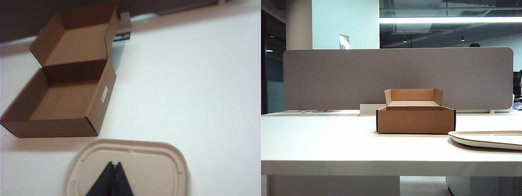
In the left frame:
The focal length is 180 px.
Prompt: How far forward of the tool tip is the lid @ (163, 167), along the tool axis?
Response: 133 mm

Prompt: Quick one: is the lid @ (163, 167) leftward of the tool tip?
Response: no

